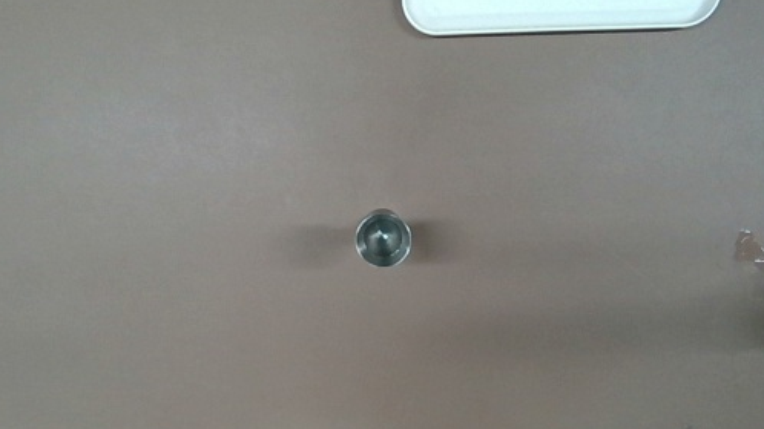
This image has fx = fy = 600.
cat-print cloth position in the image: No cat-print cloth in this image
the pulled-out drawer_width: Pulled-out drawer not visible
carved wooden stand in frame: False
